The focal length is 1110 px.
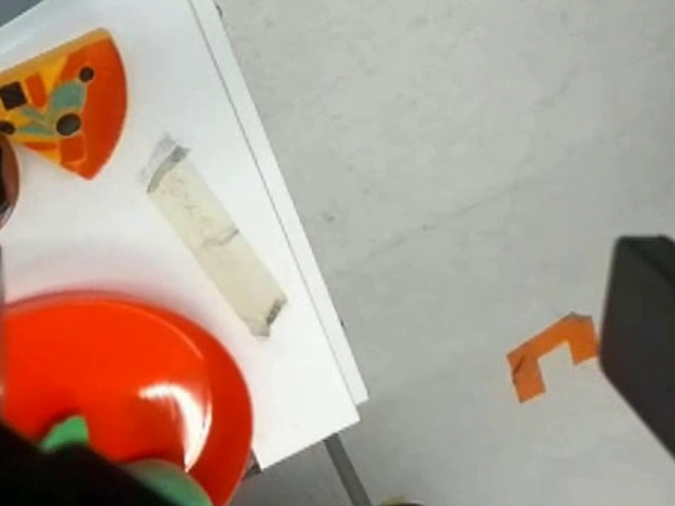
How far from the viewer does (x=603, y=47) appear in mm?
1612

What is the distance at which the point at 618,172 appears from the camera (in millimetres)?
1745

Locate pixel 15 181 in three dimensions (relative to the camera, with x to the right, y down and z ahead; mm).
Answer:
(-132, -29, 441)

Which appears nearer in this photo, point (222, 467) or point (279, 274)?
point (279, 274)

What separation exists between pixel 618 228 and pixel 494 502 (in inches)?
21.51

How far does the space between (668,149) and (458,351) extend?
1.412 feet

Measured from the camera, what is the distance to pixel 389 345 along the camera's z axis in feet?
5.753

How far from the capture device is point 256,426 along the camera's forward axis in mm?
593

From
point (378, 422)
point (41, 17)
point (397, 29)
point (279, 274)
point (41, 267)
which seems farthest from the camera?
point (378, 422)

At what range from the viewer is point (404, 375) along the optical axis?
1800mm

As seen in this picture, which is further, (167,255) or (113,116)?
(167,255)

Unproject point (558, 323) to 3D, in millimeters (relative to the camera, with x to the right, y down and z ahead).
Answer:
(336, 106, 1860)

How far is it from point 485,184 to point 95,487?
1.587 m

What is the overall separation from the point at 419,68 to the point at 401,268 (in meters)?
0.320

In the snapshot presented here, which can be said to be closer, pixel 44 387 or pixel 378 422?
pixel 44 387

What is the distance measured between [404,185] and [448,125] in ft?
0.339

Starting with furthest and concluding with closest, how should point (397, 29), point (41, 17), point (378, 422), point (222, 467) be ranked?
1. point (378, 422)
2. point (397, 29)
3. point (222, 467)
4. point (41, 17)

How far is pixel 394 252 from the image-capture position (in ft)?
5.441

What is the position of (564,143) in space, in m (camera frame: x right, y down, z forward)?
(0.317, -0.160, 1.677)

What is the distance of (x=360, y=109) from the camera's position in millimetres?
1505

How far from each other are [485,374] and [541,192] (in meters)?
0.327

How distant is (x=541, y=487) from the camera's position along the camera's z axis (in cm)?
205.4

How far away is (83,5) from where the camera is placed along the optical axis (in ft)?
1.411
